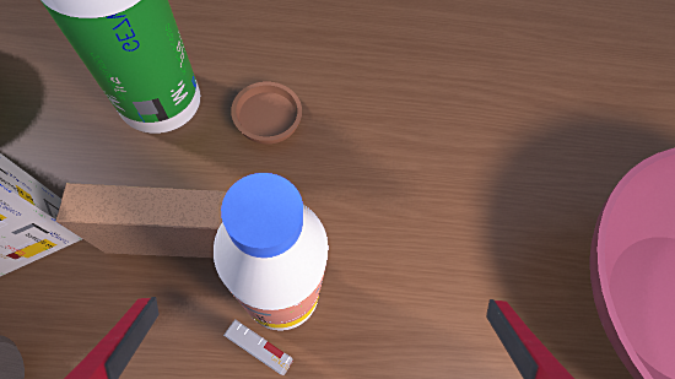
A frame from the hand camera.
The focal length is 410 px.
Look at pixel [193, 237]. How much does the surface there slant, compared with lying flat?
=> 90°
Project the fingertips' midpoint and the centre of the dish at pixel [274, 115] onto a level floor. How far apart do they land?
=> 19.2 cm
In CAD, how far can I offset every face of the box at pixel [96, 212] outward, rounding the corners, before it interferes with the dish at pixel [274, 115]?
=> 7.2 cm
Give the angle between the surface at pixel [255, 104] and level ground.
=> 0°
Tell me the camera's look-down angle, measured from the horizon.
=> 64°
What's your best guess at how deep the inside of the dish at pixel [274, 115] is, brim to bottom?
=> 0.7 cm
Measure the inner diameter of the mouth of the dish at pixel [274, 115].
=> 5.1 cm
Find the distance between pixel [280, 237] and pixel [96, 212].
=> 15.1 cm
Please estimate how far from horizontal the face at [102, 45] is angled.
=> 90°
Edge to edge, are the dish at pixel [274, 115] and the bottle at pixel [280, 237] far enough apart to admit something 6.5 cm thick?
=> Yes
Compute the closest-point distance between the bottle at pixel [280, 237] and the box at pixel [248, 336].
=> 0.7 cm
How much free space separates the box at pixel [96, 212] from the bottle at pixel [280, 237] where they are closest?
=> 0.5 cm
